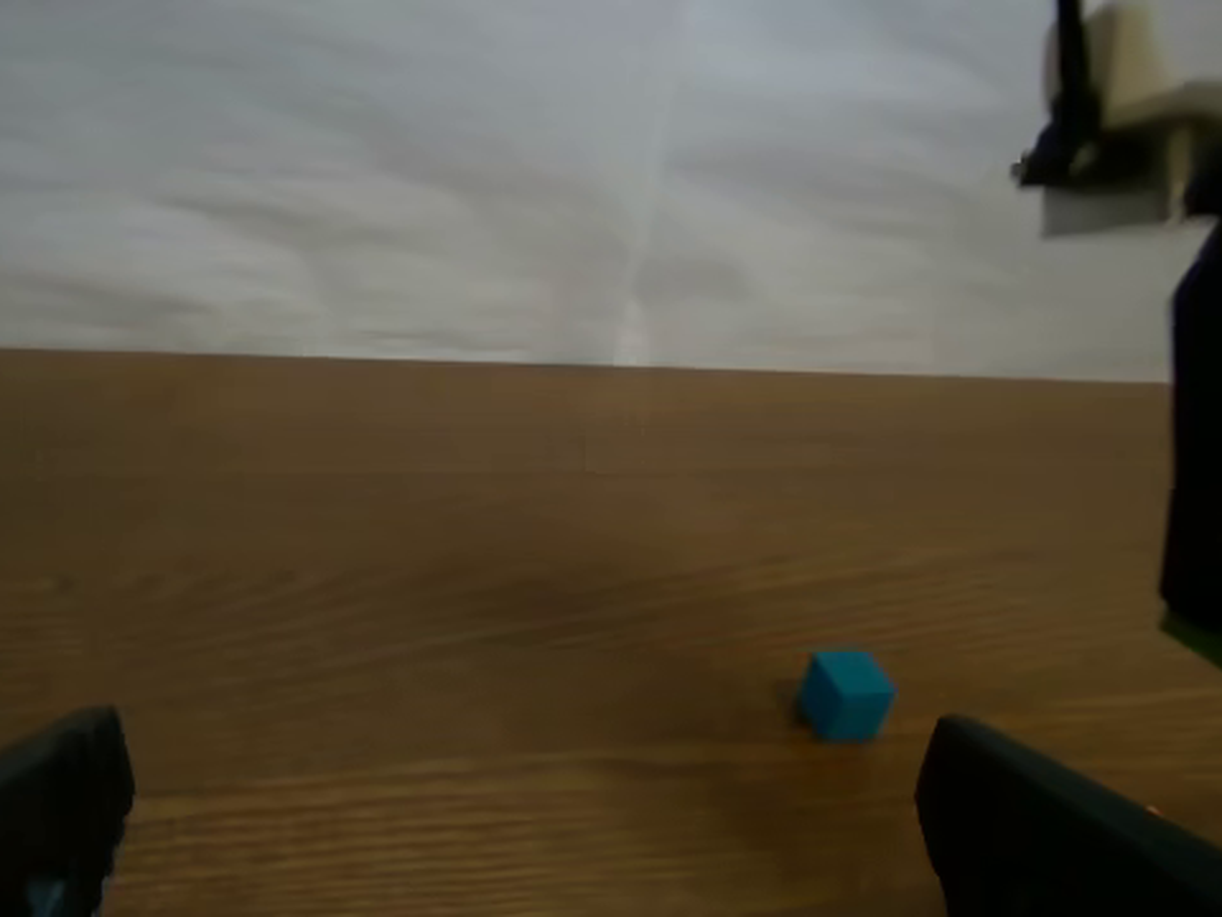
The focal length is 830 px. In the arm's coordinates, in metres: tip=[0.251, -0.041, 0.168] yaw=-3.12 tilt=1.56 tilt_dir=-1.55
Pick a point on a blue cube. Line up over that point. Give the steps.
Blue cube: at (846, 696)
Where the gripper would land: below the picture
Offset right in the picture ≈ 0.145 m
Offset up in the picture ≈ 0.193 m
Picture right, in the arm's axes = (cos(yaw), sin(yaw)) = (cos(-3.12), sin(-3.12)) = (-1.000, -0.022)
Picture up, in the arm's axes = (-sin(yaw), cos(yaw)) = (0.022, -1.000)
Move = offset right × picture right + offset up × picture up = 0.145 × (-1.000, -0.022) + 0.193 × (0.022, -1.000) = (-0.141, -0.196) m
New position = tip + move = (0.251, -0.041) + (-0.141, -0.196) = (0.110, -0.237) m
Length of the move = √((-0.141)² + (-0.196)²) = 0.241 m
Lined up to begin with (within 0.02 m)? 0.241 ≥ 0.02, so no
